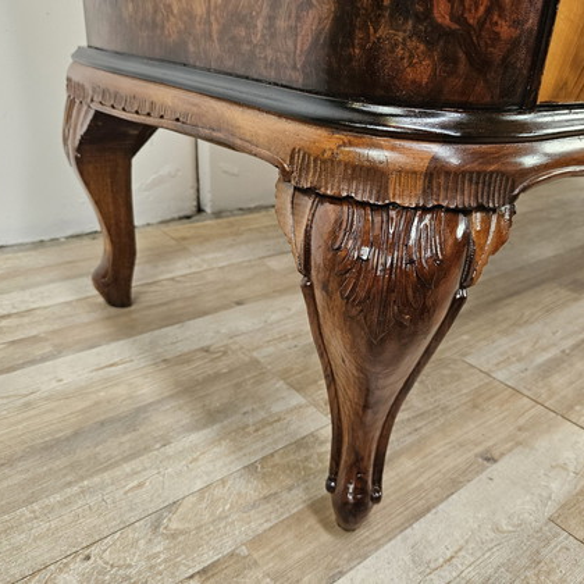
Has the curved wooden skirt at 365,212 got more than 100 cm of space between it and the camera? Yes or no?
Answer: no
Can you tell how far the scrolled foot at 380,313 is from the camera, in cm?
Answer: 52.2 cm or so.
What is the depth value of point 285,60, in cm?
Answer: 54.0 cm or so.
